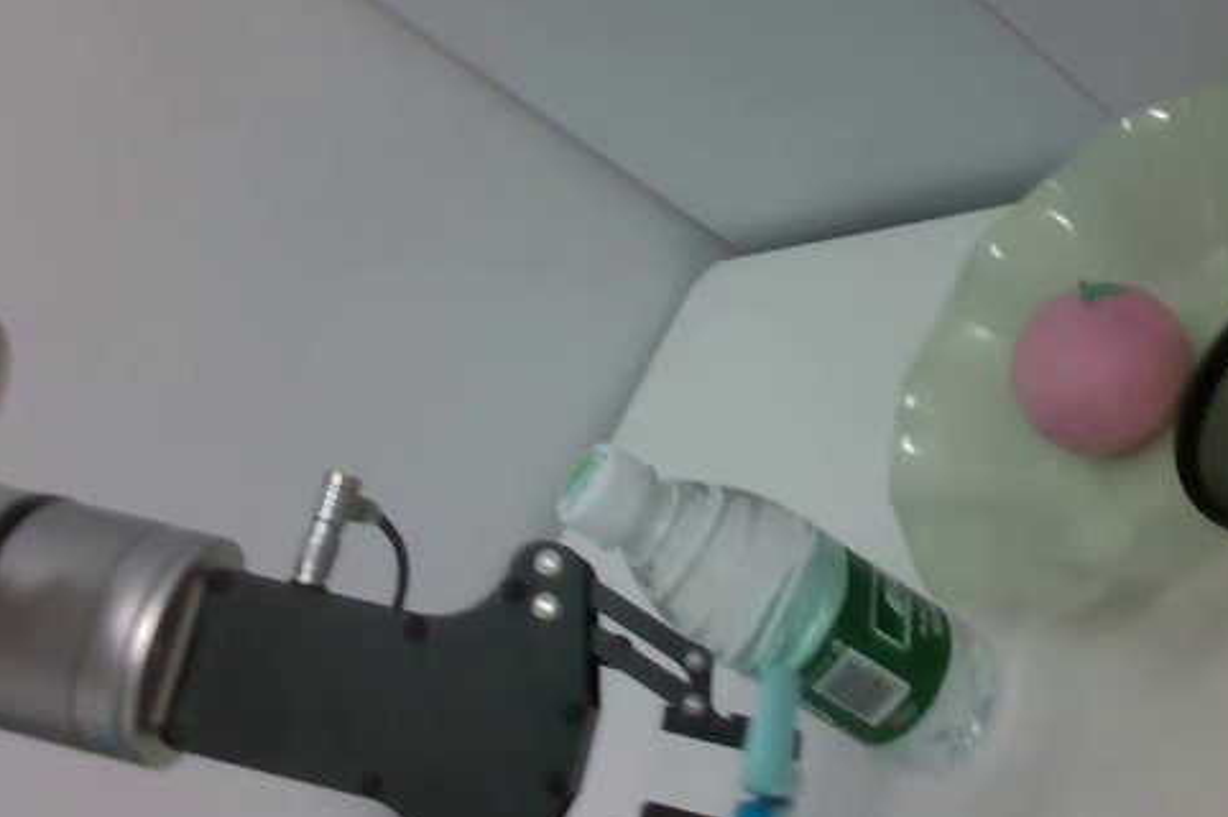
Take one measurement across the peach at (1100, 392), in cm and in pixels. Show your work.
Actual size ≈ 5.9 cm
Opposite edges: (1100, 299), (1100, 458)
Size in the image = 458 - 299 = 159 px
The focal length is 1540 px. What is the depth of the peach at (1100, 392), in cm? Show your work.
Depth = focal length × actual size / size in the image = 1540 × 5.9 / 159 = 57.1 cm
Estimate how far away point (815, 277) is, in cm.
89.5
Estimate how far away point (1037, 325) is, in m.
0.58
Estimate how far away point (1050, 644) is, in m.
0.57
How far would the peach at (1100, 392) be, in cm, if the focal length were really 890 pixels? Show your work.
Depth = focal length × actual size / size in the image = 890 × 5.9 / 159 = 33.0 cm
